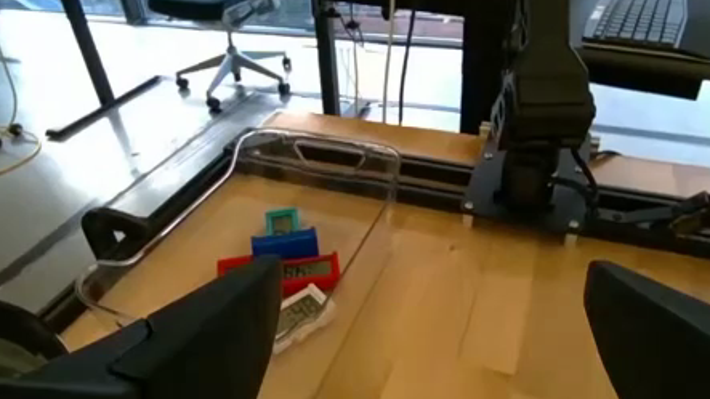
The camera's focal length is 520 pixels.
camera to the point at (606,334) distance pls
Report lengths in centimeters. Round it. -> Approx. 9 centimeters.
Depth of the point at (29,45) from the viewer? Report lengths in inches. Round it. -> Approx. 146 inches.
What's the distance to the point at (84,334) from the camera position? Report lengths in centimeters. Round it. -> Approx. 47 centimeters.
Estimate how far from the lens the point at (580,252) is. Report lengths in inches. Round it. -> Approx. 20 inches.
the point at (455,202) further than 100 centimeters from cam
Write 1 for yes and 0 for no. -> 0
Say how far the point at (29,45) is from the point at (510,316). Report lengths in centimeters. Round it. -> Approx. 421 centimeters.
